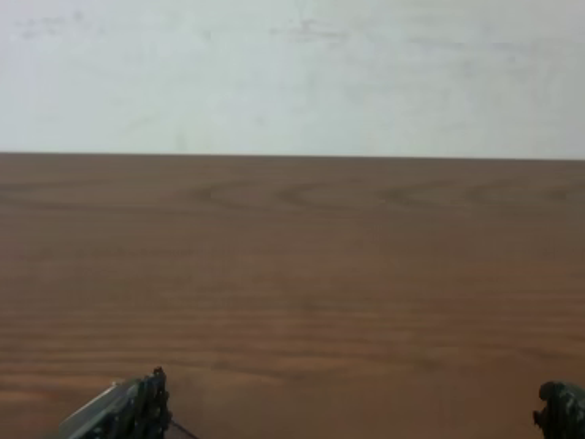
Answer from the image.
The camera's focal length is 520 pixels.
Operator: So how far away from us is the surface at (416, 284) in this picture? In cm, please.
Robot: Roughly 41.3 cm.
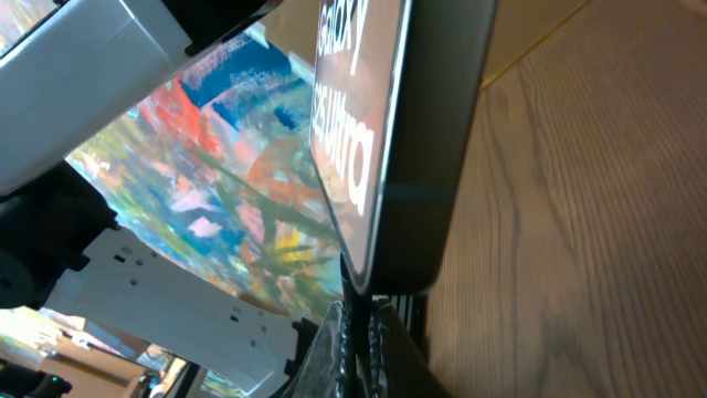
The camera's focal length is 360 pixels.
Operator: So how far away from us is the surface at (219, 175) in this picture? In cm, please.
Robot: Roughly 107.3 cm.
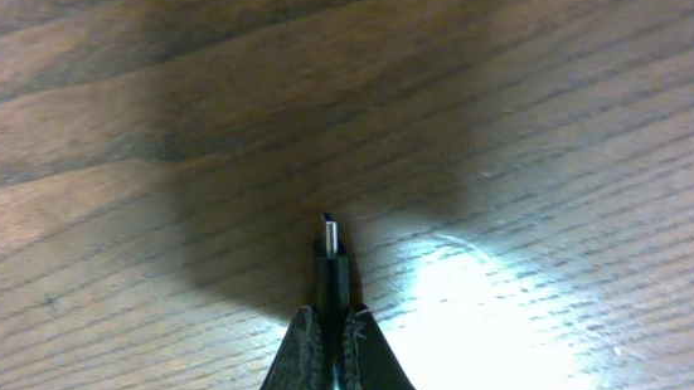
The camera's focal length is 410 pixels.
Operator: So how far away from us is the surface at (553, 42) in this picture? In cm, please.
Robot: Roughly 7.8 cm.
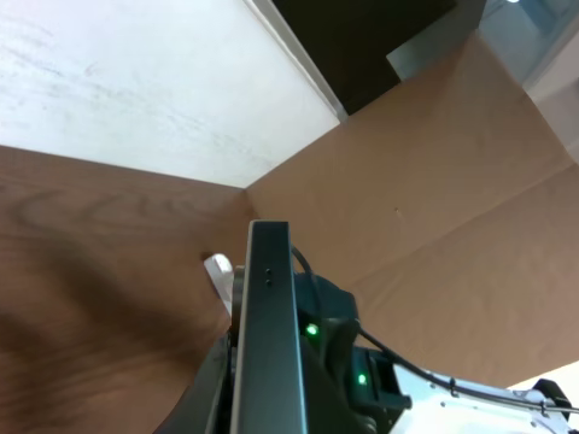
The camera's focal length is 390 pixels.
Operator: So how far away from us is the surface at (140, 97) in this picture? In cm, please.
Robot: Roughly 56.3 cm.
